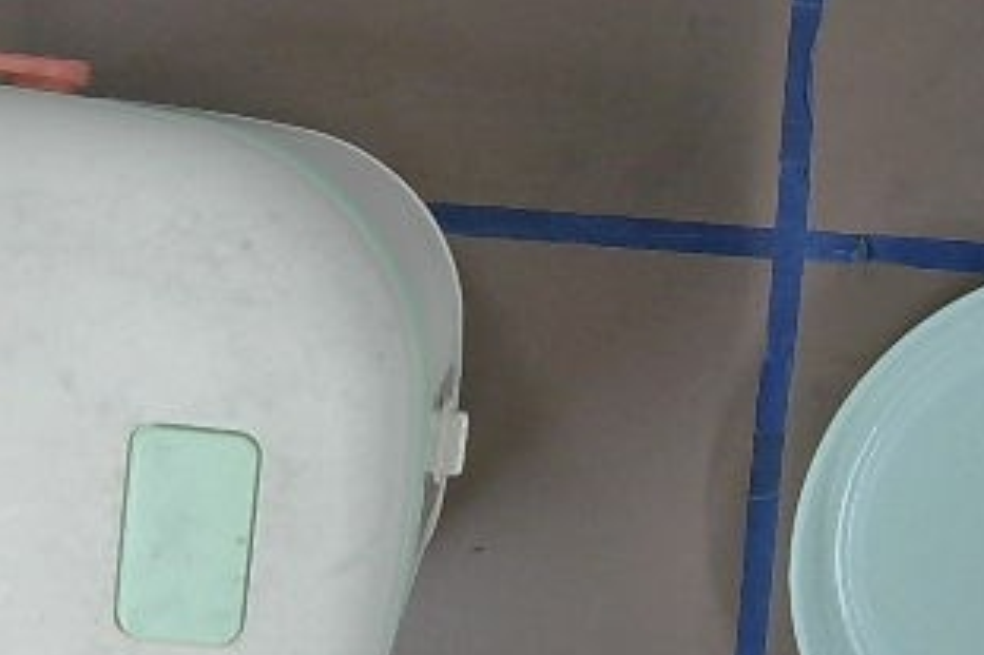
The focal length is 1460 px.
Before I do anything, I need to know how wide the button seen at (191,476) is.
The button seen at (191,476) measures 2.5cm across.
